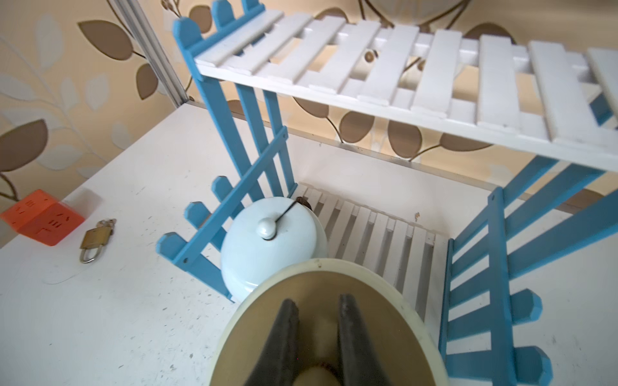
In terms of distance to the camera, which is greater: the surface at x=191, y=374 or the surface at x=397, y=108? It's the surface at x=191, y=374.
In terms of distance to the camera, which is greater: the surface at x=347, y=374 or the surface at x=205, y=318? It's the surface at x=205, y=318.
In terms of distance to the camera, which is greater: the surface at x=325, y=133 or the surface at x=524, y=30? It's the surface at x=325, y=133.
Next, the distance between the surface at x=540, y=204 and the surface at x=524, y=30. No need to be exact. My estimate is 23 centimetres.
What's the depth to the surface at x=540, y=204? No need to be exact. Its depth is about 18 centimetres.
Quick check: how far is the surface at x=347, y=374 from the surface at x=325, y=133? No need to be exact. Around 48 centimetres.
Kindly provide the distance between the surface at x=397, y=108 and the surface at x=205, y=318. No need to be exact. Around 35 centimetres.
